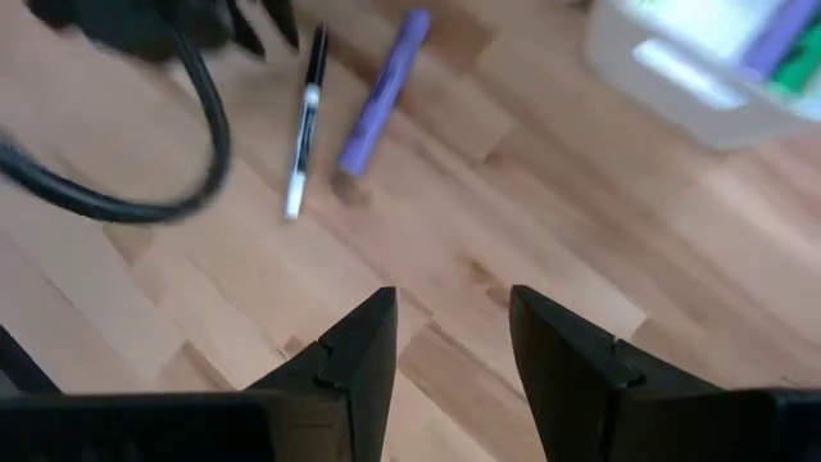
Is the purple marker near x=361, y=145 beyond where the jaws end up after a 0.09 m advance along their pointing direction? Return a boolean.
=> True
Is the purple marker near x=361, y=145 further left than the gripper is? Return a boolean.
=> True
